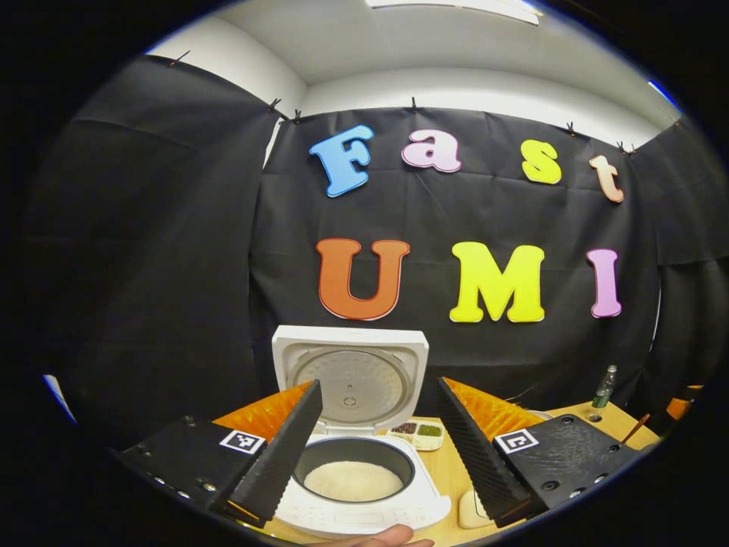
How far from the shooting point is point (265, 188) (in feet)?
2.842

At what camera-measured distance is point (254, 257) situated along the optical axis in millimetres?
840

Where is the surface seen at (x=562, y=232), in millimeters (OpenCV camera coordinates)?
(686, -171, 628)

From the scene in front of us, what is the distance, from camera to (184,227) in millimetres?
594

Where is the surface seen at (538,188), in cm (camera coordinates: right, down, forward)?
(61.7, -36.2, 65.9)

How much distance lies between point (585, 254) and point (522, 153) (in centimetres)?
49.9

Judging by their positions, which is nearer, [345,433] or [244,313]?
[345,433]

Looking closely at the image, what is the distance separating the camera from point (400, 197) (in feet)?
2.610

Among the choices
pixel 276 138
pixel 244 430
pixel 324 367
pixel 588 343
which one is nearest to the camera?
pixel 244 430

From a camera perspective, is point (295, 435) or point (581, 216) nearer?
point (295, 435)

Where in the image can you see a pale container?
(470, 510)

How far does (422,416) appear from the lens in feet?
2.200

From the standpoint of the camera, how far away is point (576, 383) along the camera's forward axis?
543 millimetres

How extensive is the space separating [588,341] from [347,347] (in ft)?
2.867

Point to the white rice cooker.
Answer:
(358,486)

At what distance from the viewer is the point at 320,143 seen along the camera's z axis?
34.05 inches

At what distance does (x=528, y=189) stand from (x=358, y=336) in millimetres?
816

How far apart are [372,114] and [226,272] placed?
3.075 feet

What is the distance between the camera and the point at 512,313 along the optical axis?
655 millimetres
